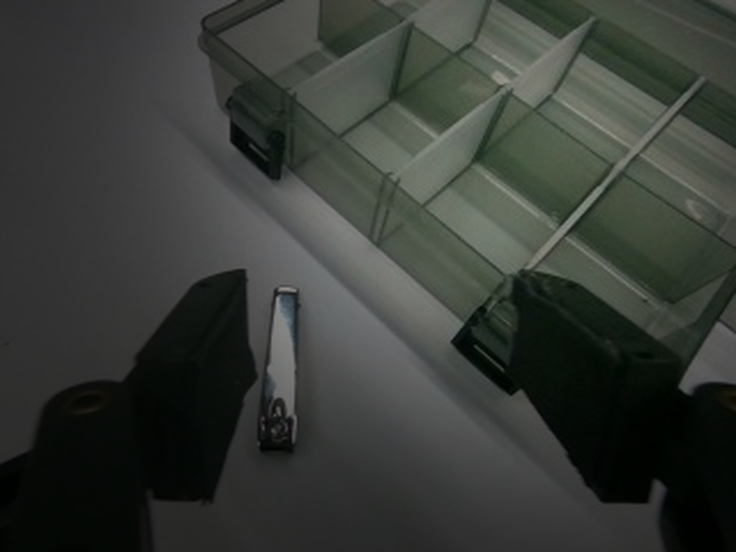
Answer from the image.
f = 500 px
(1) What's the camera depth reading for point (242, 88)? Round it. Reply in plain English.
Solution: Its depth is about 7 inches.
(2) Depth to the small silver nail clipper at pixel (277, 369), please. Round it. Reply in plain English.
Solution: Depth: 6 inches.
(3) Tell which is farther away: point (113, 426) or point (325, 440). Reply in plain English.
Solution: I think point (325, 440).
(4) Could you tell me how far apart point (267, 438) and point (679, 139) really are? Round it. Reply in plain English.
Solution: Close to 8 inches.
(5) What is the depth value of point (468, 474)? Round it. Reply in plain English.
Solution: That's 6 inches.
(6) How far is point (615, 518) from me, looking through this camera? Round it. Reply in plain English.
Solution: Around 6 inches.
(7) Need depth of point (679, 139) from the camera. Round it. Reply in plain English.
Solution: Roughly 9 inches.
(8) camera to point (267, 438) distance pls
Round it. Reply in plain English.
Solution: The depth is 6 inches.
